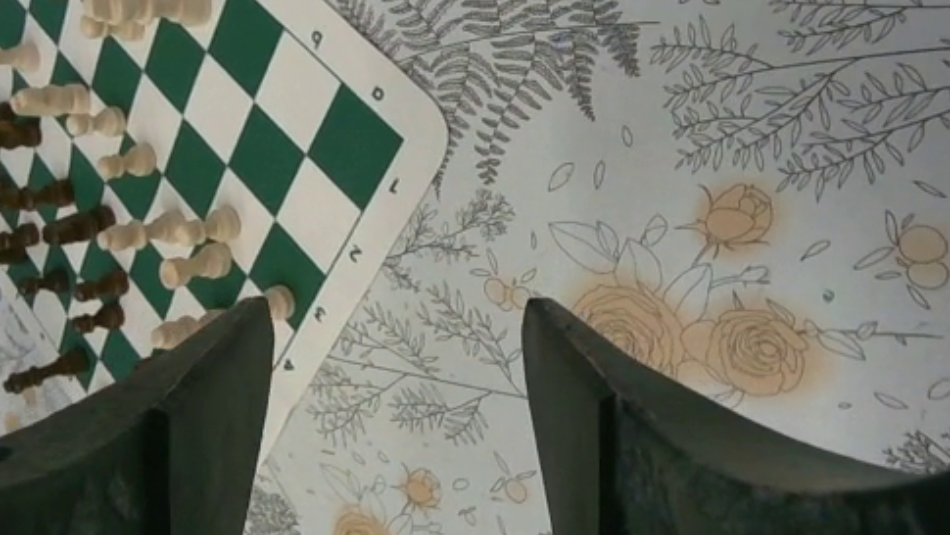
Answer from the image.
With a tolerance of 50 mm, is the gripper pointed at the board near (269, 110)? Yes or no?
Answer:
no
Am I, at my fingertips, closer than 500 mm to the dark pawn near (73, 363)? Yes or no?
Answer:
yes
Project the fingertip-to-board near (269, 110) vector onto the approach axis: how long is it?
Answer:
164 mm
